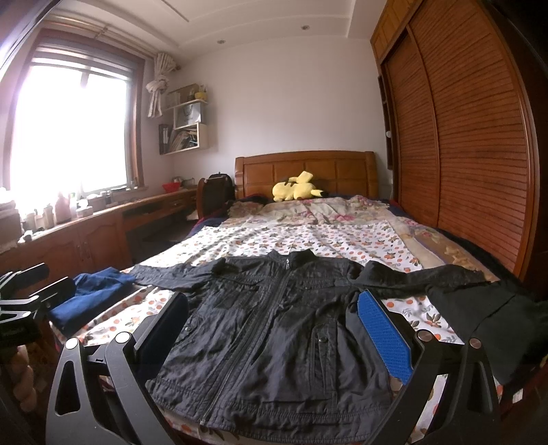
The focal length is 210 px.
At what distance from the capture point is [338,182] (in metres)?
1.998

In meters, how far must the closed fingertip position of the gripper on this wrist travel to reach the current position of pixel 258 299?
0.457

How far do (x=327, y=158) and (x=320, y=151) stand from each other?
0.341 ft

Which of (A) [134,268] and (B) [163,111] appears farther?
(B) [163,111]

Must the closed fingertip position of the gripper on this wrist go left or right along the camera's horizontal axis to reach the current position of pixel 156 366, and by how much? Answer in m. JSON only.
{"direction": "left", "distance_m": 0.051}

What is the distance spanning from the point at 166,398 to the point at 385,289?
55.5 centimetres

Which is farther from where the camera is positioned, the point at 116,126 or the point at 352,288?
the point at 116,126

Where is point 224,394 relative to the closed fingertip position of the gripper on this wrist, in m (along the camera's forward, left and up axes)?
(0.115, 0.078, -0.212)

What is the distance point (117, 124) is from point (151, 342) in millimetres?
2450

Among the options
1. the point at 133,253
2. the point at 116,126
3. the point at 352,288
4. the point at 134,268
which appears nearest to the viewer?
the point at 352,288

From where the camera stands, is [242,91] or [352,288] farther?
[242,91]

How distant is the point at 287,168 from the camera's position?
208.4cm

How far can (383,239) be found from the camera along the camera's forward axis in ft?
2.962

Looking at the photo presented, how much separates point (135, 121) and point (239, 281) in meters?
2.120

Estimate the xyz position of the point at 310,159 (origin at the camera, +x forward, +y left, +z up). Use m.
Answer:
(2.038, -0.363, 0.743)

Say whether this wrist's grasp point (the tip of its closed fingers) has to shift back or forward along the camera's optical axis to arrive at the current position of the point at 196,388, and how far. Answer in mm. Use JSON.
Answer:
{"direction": "forward", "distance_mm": 126}

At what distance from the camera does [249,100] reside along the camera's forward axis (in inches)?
79.61

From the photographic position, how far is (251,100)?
2019 millimetres

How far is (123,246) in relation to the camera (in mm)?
1212

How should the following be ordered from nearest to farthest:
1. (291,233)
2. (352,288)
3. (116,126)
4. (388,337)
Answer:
(388,337), (352,288), (291,233), (116,126)

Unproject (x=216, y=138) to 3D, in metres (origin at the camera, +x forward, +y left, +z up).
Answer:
(2.202, 0.675, 1.090)

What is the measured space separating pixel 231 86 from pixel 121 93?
130.0cm

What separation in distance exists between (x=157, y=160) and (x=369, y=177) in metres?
2.347

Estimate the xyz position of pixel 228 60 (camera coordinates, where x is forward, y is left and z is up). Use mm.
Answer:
(1886, 562, 2111)

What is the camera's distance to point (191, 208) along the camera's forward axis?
6.768ft

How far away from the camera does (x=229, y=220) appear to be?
158.8 cm

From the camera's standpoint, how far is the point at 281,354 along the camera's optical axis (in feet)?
1.086
